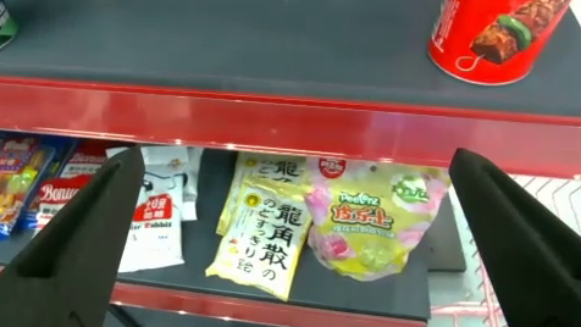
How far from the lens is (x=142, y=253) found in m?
0.61

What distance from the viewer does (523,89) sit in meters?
0.26

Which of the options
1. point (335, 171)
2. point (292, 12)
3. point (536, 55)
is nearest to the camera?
point (536, 55)

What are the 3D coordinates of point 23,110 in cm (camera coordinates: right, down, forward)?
(-19.4, -3.9, 28.1)

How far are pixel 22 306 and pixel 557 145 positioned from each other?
288 mm

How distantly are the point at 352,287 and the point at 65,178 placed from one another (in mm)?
521

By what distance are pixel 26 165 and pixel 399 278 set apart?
26.41 inches

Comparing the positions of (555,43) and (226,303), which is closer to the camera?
(555,43)

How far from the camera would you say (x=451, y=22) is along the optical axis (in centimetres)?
24.9

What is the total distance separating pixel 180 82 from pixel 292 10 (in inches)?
4.45

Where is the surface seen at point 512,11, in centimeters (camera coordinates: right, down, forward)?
(11.8, -8.1, 22.5)

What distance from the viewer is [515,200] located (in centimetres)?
10.2

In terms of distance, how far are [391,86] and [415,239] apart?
330 millimetres

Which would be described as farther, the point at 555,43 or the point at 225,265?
the point at 225,265

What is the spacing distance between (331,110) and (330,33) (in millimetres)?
72

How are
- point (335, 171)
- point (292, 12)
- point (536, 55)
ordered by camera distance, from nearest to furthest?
point (536, 55), point (292, 12), point (335, 171)

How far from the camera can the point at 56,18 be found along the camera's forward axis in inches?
12.55

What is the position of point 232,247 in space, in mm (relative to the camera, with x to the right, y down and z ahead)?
(-90, 130, 612)

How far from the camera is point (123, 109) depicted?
0.27 meters

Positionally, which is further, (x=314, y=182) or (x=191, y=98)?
(x=314, y=182)

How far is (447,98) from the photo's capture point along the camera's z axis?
10.00 inches

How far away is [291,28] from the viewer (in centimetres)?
30.2

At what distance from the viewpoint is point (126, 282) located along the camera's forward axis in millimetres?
606
